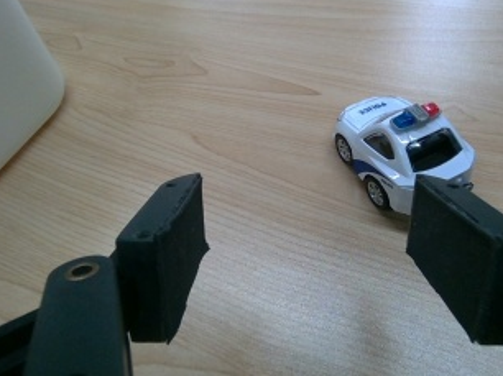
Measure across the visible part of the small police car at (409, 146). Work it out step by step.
Actual size ≈ 4.2 cm
Opposite edges: (362, 181), (446, 120)
Apparent size = √((446 − 362)² + (181 − 120)²) = 104 px
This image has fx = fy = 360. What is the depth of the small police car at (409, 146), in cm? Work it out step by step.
Depth = focal length × actual size / apparent size = 360 × 4.2 / 104 = 14.5 cm
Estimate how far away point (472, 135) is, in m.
0.180
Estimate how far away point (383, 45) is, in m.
0.225
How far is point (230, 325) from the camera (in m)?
0.137
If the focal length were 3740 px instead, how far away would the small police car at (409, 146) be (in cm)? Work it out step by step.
Depth = focal length × actual size / apparent size = 3740 × 4.2 / 104 = 151.0 cm
